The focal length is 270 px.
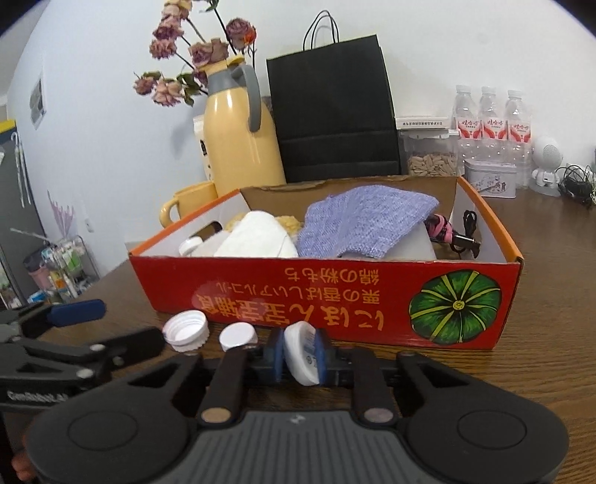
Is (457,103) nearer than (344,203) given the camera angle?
No

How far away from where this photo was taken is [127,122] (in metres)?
0.813

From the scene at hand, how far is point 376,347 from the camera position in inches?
7.18

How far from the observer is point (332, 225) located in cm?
25.5

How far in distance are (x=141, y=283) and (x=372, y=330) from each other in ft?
0.746

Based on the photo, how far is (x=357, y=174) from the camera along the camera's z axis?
0.527 meters

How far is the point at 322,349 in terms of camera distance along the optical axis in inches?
4.10

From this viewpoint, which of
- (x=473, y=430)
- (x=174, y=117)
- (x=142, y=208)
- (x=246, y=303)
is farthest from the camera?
(x=142, y=208)

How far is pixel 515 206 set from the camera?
1.210 ft

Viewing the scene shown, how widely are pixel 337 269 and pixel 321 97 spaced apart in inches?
18.64

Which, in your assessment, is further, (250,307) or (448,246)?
(448,246)

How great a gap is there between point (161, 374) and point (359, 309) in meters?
0.127

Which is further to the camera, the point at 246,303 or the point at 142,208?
the point at 142,208

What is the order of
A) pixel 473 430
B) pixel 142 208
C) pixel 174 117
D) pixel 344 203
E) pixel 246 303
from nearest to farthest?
pixel 473 430, pixel 246 303, pixel 344 203, pixel 174 117, pixel 142 208

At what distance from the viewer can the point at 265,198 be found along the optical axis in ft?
1.348

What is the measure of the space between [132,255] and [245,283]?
0.135 metres

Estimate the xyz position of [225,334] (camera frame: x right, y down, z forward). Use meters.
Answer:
(-0.058, 0.052, 0.212)

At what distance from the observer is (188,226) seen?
0.320 metres

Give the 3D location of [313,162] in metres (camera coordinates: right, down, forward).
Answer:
(0.031, -0.225, 0.555)

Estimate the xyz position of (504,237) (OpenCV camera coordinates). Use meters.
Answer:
(0.133, -0.020, 0.142)

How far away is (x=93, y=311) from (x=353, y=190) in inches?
10.40

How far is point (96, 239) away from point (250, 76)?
1443 mm

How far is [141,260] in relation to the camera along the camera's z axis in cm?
23.1
